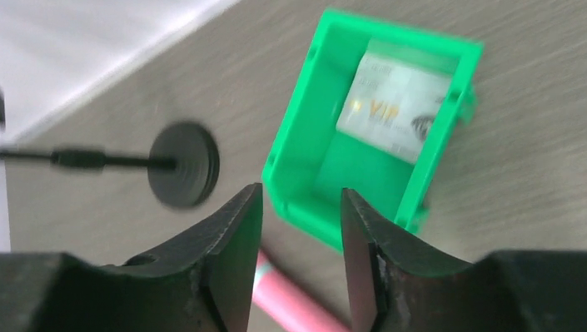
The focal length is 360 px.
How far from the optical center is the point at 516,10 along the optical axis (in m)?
0.274

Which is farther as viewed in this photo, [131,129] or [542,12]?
[131,129]

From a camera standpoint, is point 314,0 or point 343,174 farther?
point 314,0

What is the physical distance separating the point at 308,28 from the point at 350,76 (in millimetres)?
82

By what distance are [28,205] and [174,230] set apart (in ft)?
1.217

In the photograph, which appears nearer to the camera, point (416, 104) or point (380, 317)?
point (380, 317)

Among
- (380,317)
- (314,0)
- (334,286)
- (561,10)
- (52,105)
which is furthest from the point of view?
(52,105)

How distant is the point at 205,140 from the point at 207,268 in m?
0.365

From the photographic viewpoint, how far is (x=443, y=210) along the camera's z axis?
29.7 centimetres

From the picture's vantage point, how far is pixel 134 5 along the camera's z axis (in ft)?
1.421

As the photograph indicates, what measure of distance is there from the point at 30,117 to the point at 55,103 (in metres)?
0.070

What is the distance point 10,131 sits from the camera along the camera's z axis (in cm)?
66.8

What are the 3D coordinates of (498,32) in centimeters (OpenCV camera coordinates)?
(16.6, -10.8, 28.0)

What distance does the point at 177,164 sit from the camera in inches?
17.19

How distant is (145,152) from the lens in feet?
1.617

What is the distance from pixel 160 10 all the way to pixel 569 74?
1.439 ft

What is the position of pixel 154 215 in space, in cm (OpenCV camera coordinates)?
(-18.1, 6.4, 47.7)

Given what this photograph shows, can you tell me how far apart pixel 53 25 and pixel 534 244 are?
552 mm

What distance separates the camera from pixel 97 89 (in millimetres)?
559

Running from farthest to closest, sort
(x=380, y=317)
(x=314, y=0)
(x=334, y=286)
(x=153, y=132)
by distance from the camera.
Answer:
(x=153, y=132) > (x=314, y=0) > (x=334, y=286) > (x=380, y=317)

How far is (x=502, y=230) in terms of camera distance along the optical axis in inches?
10.78

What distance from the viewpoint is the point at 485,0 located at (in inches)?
11.24

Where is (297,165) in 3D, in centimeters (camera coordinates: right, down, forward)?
(0.4, -0.1, 32.5)
